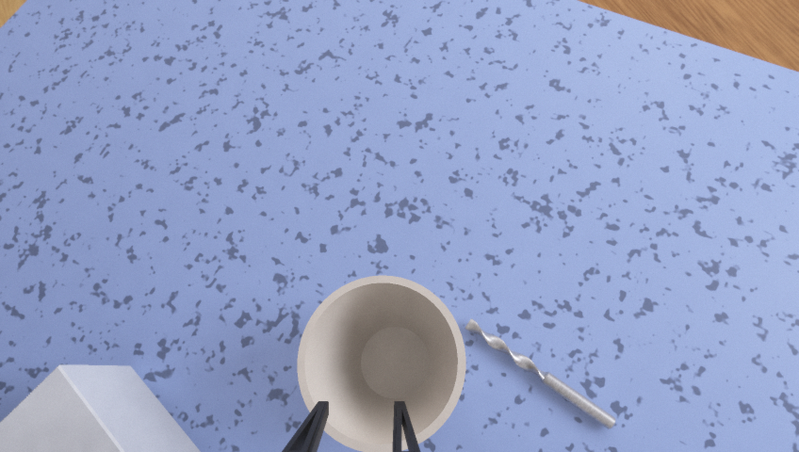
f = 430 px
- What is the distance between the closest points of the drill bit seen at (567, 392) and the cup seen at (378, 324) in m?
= 0.017
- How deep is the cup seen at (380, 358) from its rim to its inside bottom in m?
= 0.054
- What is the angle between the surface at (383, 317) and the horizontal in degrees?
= 73
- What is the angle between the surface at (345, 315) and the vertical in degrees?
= 11
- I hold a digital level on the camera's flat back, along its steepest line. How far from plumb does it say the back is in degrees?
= 71
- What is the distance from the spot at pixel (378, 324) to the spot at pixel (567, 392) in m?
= 0.093
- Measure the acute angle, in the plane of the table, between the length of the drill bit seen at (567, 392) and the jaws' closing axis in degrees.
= 36
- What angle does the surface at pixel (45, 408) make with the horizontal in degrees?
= 0
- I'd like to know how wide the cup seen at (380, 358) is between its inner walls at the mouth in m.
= 0.057
